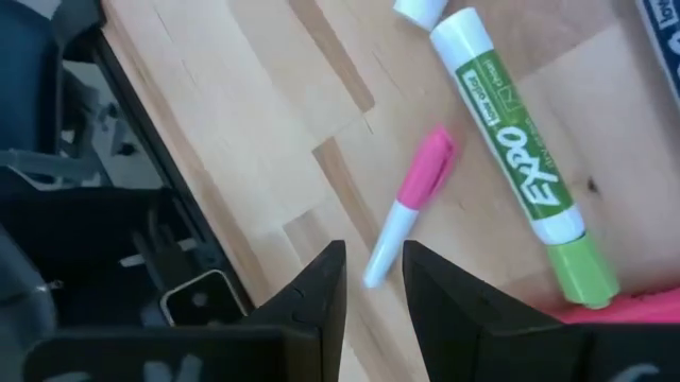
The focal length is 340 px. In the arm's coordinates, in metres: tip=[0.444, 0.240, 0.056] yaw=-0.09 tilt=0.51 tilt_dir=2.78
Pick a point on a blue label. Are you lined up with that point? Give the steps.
Blue label: at (662, 22)
Where the gripper would land: (420, 210)
Error right in the image ~ 0.072 m
Error up in the image ~ 0.070 m
Image right, in the arm's axes = (cos(yaw), sin(yaw)) = (cos(-0.09), sin(-0.09)) = (0.996, -0.090)
Image up, in the arm's axes = (-sin(yaw), cos(yaw)) = (0.090, 0.996)
Move = error right * image right + error up * image up = 0.072 * (0.996, -0.090) + 0.070 * (0.090, 0.996) = (0.078, 0.063) m
Target = tip + move = (0.444, 0.240) + (0.078, 0.063) = (0.522, 0.303) m
Distance to move = sqrt(0.078**2 + 0.063**2) = 0.100 m
Lined up (within 0.02 m)? 0.100 >= 0.02, so no
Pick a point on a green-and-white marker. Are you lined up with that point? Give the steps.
Green-and-white marker: at (461, 40)
Where the gripper would land: (420, 210)
Error right in the image ~ 0.015 m
Error up in the image ~ 0.069 m
Image right, in the arm's axes = (cos(yaw), sin(yaw)) = (cos(-0.09), sin(-0.09)) = (0.996, -0.090)
Image up, in the arm's axes = (-sin(yaw), cos(yaw)) = (0.090, 0.996)
Move = error right * image right + error up * image up = 0.015 * (0.996, -0.090) + 0.069 * (0.090, 0.996) = (0.021, 0.067) m
Target = tip + move = (0.444, 0.240) + (0.021, 0.067) = (0.465, 0.307) m
Distance to move = sqrt(0.021**2 + 0.067**2) = 0.070 m
Lined up (within 0.02 m)? 0.070 >= 0.02, so no
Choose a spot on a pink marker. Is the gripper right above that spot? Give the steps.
Pink marker: at (432, 162)
Where the gripper would land: (420, 210)
Error right in the image ~ 0.005 m
Error up in the image ~ 0.022 m
Image right, in the arm's axes = (cos(yaw), sin(yaw)) = (cos(-0.09), sin(-0.09)) = (0.996, -0.090)
Image up, in the arm's axes = (-sin(yaw), cos(yaw)) = (0.090, 0.996)
Move = error right * image right + error up * image up = 0.005 * (0.996, -0.090) + 0.022 * (0.090, 0.996) = (0.007, 0.021) m
Target = tip + move = (0.444, 0.240) + (0.007, 0.021) = (0.451, 0.261) m
Distance to move = sqrt(0.007**2 + 0.021**2) = 0.022 m
Lined up (within 0.02 m)? 0.022 >= 0.02, so no
